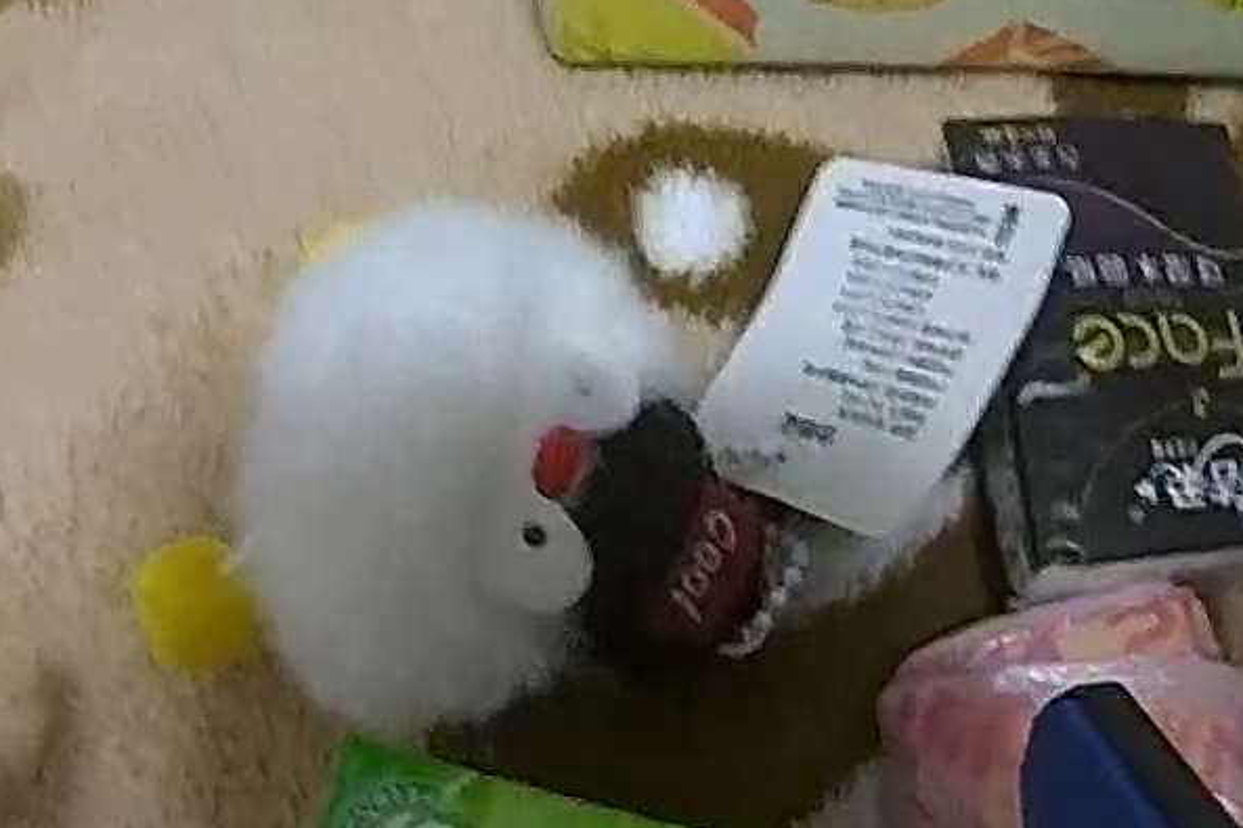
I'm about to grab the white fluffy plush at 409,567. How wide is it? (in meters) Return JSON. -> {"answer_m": 0.035}
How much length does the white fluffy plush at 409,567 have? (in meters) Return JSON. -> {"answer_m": 0.061}
